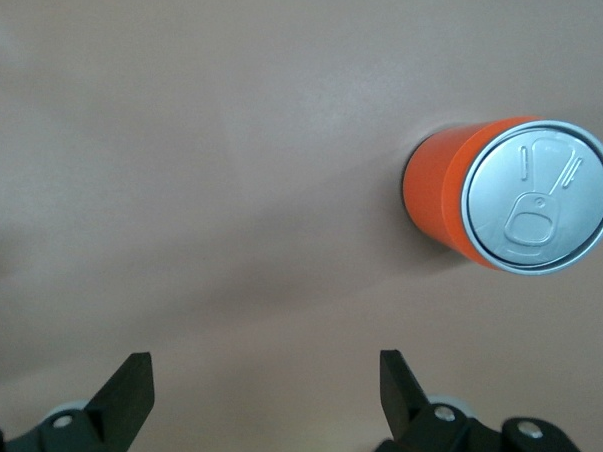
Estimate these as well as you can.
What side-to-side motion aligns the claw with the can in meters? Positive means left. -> -0.245
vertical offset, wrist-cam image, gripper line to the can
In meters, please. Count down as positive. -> -0.057
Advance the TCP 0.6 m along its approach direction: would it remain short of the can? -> No.
